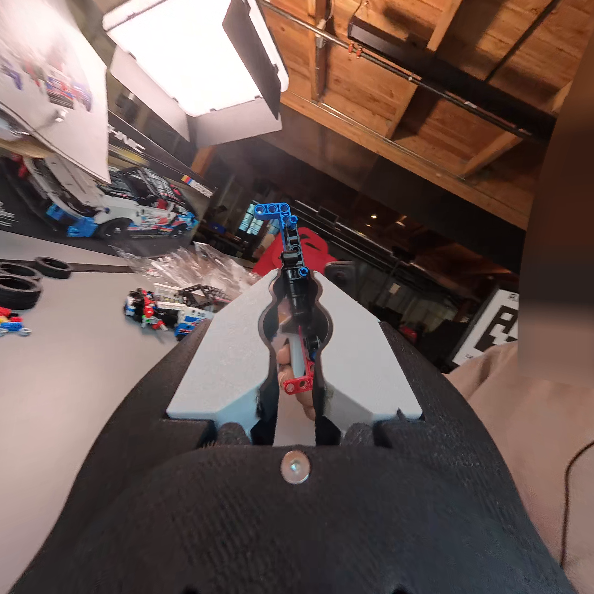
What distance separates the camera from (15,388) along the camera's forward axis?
189 millimetres

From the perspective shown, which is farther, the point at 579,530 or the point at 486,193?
the point at 486,193

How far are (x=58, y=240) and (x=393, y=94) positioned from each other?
411.7cm

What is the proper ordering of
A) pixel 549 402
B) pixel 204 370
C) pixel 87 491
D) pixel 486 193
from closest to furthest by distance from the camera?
pixel 87 491 → pixel 204 370 → pixel 549 402 → pixel 486 193

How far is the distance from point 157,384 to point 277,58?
624mm

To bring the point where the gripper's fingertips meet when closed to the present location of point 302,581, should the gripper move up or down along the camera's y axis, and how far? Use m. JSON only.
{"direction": "down", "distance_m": 0.057}

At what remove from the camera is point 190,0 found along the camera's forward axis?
1.242 ft

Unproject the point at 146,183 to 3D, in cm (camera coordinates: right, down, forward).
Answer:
(-32.7, -24.6, 54.2)

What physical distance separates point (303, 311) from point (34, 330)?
289mm

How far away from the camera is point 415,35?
2.46 meters

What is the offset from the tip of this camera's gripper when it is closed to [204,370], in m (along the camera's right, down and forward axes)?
(-0.028, 0.037, -0.078)

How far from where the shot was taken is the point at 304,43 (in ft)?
10.55

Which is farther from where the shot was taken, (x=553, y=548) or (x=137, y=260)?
(x=137, y=260)

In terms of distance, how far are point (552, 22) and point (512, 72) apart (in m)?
0.43

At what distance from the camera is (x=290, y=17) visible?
7.990 feet

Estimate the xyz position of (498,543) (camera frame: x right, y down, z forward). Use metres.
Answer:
(0.033, 0.041, 0.041)

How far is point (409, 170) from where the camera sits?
3.82 metres

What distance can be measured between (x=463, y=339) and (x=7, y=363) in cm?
96.1

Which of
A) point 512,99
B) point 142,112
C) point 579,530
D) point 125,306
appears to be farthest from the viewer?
point 512,99

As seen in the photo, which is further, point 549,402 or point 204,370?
point 549,402

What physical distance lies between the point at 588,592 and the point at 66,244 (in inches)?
30.05

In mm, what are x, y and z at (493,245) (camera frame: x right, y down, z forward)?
(2998, -787, 3806)

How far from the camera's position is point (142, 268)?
0.55 m

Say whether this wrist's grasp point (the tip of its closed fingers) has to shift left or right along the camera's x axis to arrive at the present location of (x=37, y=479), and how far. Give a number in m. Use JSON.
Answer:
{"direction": "left", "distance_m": 0.153}

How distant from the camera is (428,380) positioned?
0.07 m

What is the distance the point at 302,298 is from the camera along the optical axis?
5.67 inches

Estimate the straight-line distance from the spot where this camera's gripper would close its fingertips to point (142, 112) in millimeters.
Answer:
617
